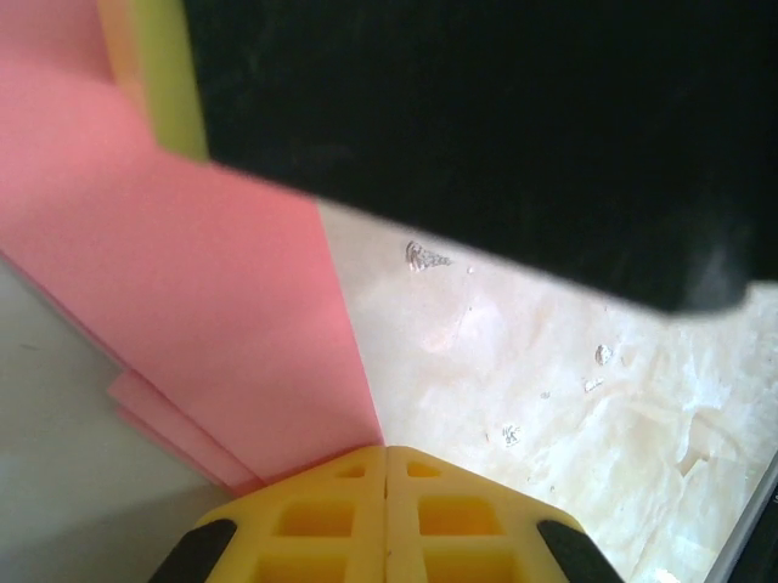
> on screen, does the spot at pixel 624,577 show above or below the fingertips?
Below.
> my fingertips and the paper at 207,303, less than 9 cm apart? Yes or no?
Yes.
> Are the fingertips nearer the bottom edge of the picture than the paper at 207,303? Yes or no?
Yes.
